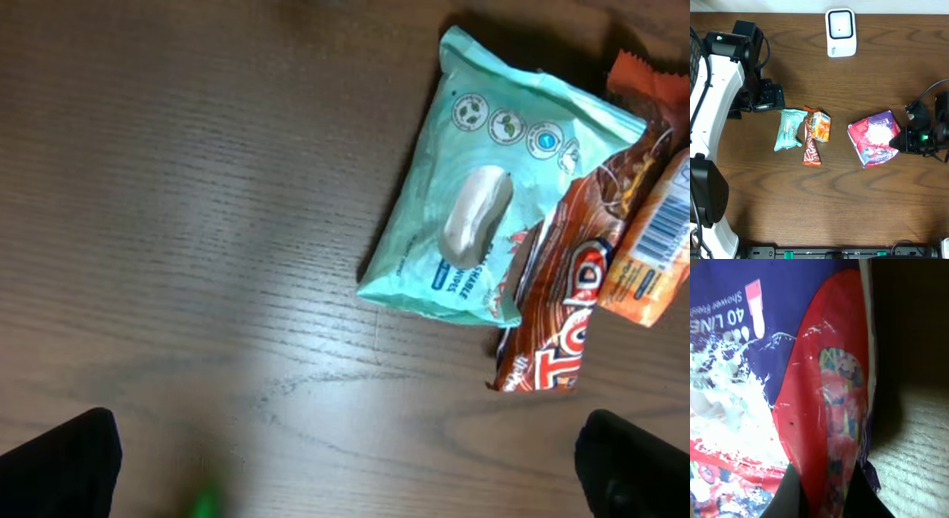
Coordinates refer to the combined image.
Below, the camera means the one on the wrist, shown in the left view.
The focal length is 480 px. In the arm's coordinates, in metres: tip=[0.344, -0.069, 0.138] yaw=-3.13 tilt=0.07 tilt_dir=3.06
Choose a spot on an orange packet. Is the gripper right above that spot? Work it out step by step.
Orange packet: pixel (674, 235)
Spot straight below the gripper: (325, 198)
Error right in the image: about 0.149 m
Error up in the image: about -0.006 m
Image right, in the arm's axes = (cos(yaw), sin(yaw)) = (cos(-3.13), sin(-3.13)) = (-1.000, -0.012)
Image up, in the arm's axes = (-sin(yaw), cos(yaw)) = (0.012, -1.000)
Move = error right * image right + error up * image up = 0.149 * (-1.000, -0.012) + (-0.006) * (0.012, -1.000) = (-0.149, 0.004) m
Goal = tip + move = (0.344, -0.069) + (-0.149, 0.004) = (0.195, -0.065) m
Length of the move = sqrt((-0.149)^2 + 0.004^2) = 0.149 m
Lined up (within 0.02 m)? 0.149 >= 0.02, so no
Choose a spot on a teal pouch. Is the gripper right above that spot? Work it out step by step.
Teal pouch: pixel (486, 186)
Spot straight below the gripper: (325, 198)
Error right in the image: about 0.062 m
Error up in the image: about 0.017 m
Image right, in the arm's axes = (cos(yaw), sin(yaw)) = (cos(-3.13), sin(-3.13)) = (-1.000, -0.012)
Image up, in the arm's axes = (-sin(yaw), cos(yaw)) = (0.012, -1.000)
Move = error right * image right + error up * image up = 0.062 * (-1.000, -0.012) + 0.017 * (0.012, -1.000) = (-0.062, -0.018) m
Goal = tip + move = (0.344, -0.069) + (-0.062, -0.018) = (0.282, -0.087) m
Length of the move = sqrt((-0.062)^2 + (-0.018)^2) = 0.065 m
Lined up (within 0.02 m)? 0.065 >= 0.02, so no
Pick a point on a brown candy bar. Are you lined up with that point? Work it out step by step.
Brown candy bar: pixel (565, 288)
Spot straight below the gripper: (325, 198)
Error right in the image: about 0.109 m
Error up in the image: about -0.034 m
Image right, in the arm's axes = (cos(yaw), sin(yaw)) = (cos(-3.13), sin(-3.13)) = (-1.000, -0.012)
Image up, in the arm's axes = (-sin(yaw), cos(yaw)) = (0.012, -1.000)
Move = error right * image right + error up * image up = 0.109 * (-1.000, -0.012) + (-0.034) * (0.012, -1.000) = (-0.109, 0.033) m
Goal = tip + move = (0.344, -0.069) + (-0.109, 0.033) = (0.235, -0.036) m
Length of the move = sqrt((-0.109)^2 + 0.033^2) = 0.114 m
Lined up (within 0.02 m)? 0.114 >= 0.02, so no
